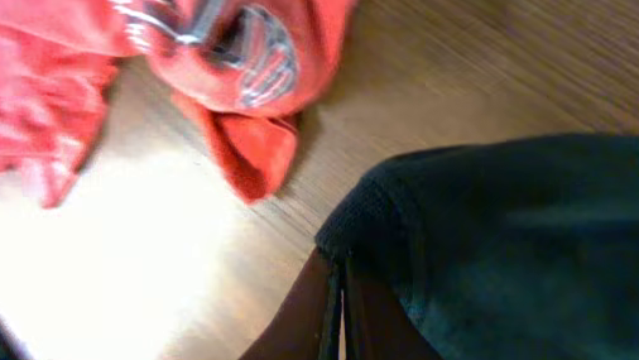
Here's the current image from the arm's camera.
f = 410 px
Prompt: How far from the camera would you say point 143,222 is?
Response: 36.0 cm

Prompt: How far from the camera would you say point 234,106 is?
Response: 21.9 cm

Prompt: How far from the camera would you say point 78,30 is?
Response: 30.3 cm

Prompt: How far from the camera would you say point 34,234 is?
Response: 43.1 cm

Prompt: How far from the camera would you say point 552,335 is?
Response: 19.2 cm

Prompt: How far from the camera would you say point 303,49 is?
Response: 22.6 cm

